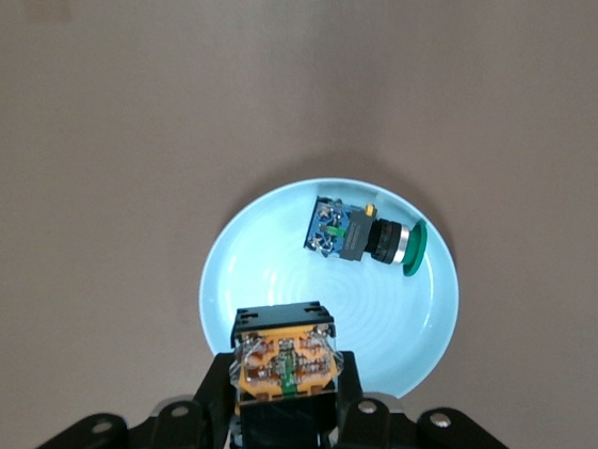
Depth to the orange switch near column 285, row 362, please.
135mm
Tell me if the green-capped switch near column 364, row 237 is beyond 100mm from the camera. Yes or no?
yes
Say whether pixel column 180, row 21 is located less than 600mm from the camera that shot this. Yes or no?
yes
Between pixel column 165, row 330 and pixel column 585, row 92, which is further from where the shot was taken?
pixel column 165, row 330
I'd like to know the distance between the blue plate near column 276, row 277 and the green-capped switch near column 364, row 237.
77mm
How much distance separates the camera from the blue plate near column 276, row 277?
306mm
